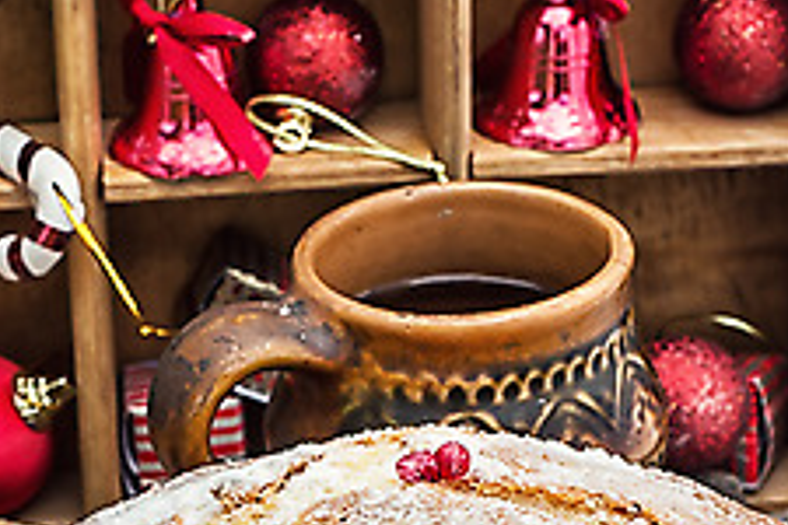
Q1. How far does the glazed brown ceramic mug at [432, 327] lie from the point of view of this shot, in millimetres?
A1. 935 millimetres.

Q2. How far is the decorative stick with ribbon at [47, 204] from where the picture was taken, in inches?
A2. 43.3 inches.

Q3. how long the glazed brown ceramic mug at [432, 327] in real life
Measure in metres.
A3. 0.111 metres.

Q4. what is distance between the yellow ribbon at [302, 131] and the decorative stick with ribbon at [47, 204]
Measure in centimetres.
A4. 7.7 centimetres.

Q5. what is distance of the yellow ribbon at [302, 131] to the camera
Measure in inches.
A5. 44.1 inches.

